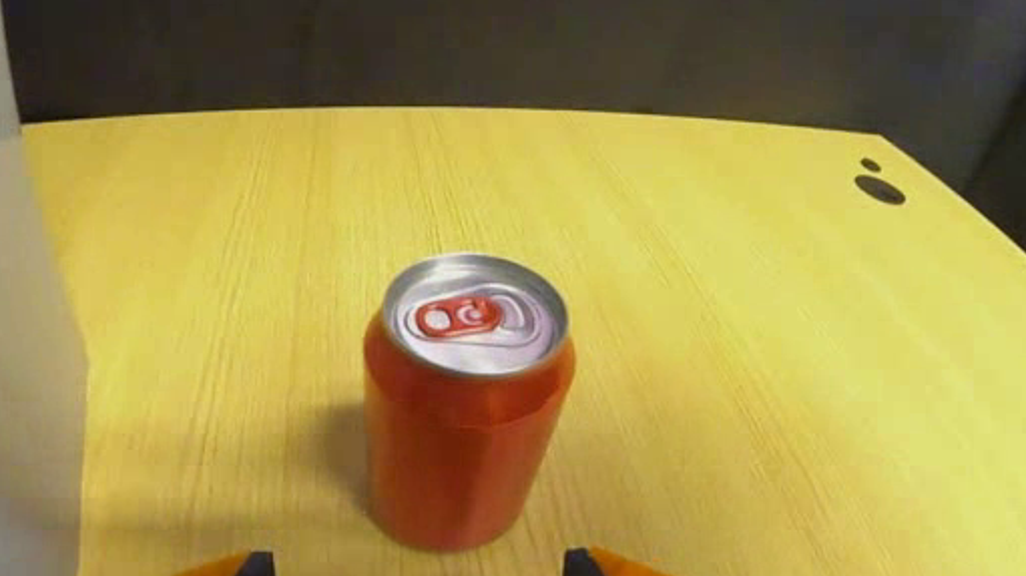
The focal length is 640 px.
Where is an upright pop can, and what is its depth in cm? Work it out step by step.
Pixel: (466, 400)
Edges: (366, 402), (563, 402)
Size in the image = 563 - 366 = 197 px
Actual size ≈ 6.0 cm
Depth = focal length × actual size / size in the image = 640 × 6.0 / 197 = 19.5 cm
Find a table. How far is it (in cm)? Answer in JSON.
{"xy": [850, 378], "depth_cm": 32.8}
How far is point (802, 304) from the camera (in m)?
0.38
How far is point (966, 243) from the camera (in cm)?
47.6
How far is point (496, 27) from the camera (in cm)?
49.2
